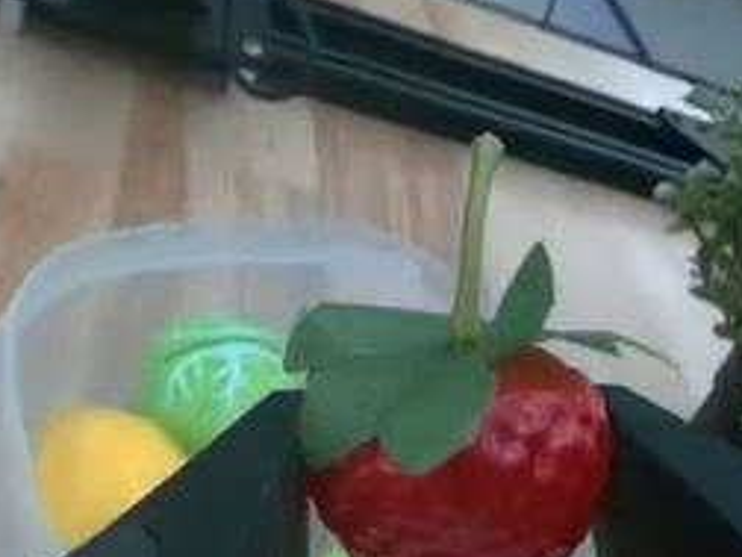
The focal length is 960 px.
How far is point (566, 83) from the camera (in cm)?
57.3
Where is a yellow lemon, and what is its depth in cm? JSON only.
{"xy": [107, 458], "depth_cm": 23.1}
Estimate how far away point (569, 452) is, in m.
0.091
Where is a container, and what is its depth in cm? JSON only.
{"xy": [128, 281], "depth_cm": 28.3}
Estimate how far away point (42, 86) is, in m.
0.399
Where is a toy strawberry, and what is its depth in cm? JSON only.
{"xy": [454, 425], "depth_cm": 8.9}
